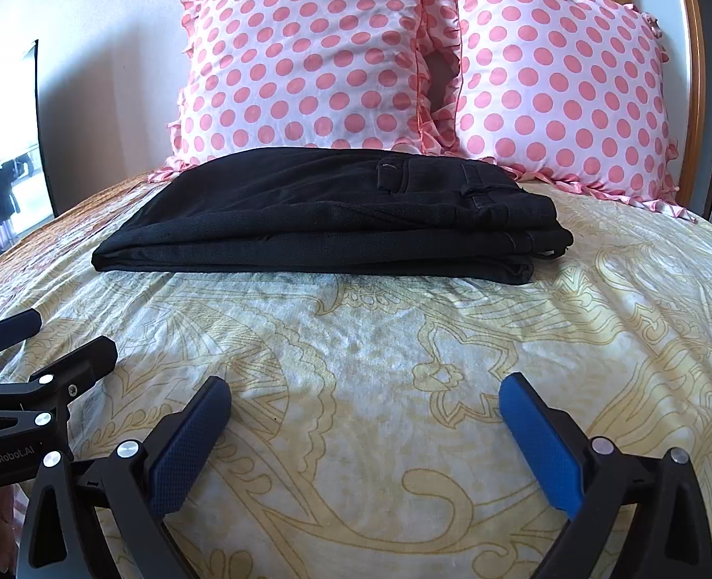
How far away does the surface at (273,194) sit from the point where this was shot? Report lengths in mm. Roughly 245mm.
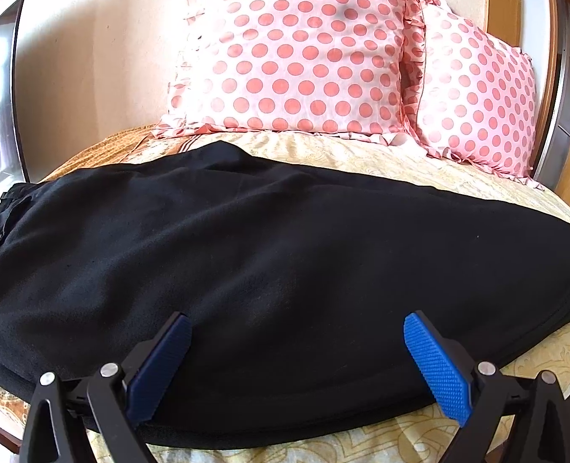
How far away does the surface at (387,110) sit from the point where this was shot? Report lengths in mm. Roughly 439mm.
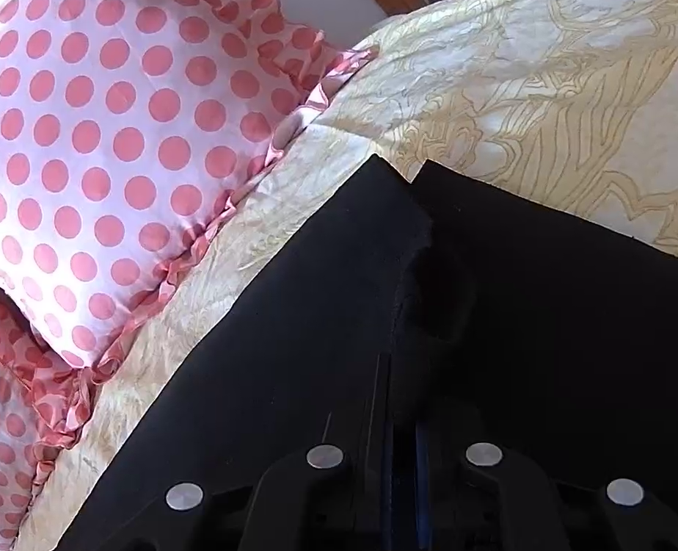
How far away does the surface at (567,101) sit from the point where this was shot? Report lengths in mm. Roughly 164mm.
